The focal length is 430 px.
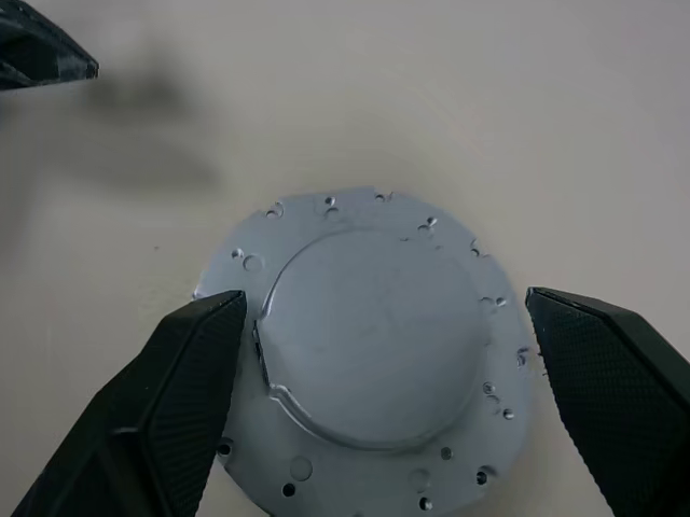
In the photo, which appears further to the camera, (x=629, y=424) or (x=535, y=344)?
(x=535, y=344)

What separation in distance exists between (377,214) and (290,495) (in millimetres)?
71

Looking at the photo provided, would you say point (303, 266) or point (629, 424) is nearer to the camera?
point (629, 424)

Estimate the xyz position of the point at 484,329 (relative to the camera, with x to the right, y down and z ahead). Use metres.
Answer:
(0.036, 0.017, 0.105)

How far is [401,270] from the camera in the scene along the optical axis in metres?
0.108

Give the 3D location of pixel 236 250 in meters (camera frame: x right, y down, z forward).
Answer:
(-0.026, -0.002, 0.108)

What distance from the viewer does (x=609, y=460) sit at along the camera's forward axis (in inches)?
2.70

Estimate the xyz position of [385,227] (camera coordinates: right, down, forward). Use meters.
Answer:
(0.012, -0.008, 0.114)

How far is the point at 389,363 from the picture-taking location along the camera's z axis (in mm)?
96

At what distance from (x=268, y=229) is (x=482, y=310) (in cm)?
5.9

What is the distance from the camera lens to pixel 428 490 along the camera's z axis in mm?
89

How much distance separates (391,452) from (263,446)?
27 millimetres

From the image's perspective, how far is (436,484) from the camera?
0.295 feet

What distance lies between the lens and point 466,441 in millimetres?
95

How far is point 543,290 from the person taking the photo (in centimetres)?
9.4

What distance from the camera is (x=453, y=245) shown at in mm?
118

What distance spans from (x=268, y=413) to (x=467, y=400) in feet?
0.148

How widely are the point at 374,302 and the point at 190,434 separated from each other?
0.169ft

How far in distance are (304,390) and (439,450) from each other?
0.033 m

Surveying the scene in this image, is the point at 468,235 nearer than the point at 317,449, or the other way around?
the point at 317,449

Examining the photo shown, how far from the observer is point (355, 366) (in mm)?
94
